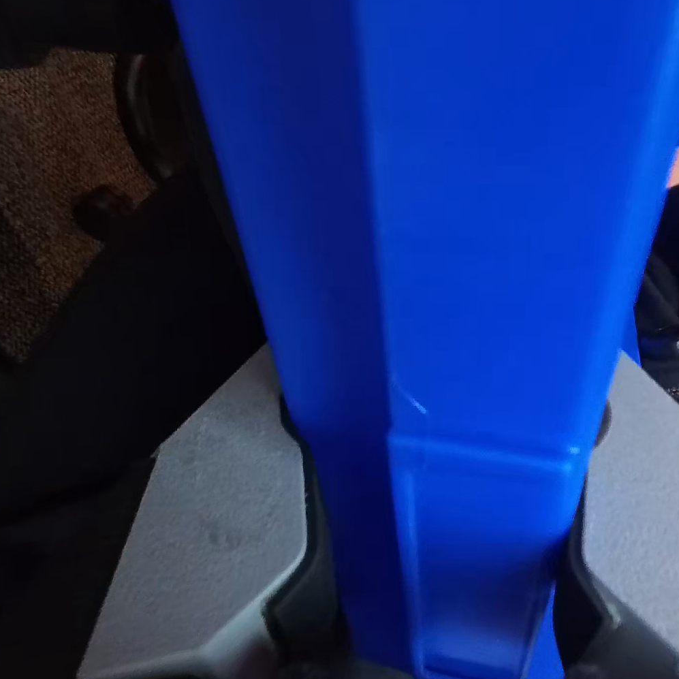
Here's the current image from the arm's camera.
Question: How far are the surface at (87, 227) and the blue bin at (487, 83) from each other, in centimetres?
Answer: It's about 81.9 cm.

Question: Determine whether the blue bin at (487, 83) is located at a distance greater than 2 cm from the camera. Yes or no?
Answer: yes

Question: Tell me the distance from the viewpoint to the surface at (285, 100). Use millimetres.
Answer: 62 mm from the camera.

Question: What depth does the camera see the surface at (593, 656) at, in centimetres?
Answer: It's 6.3 cm away.

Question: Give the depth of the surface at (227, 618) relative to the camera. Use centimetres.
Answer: 6.7 cm.

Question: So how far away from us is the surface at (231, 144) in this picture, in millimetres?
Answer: Approximately 68 mm.

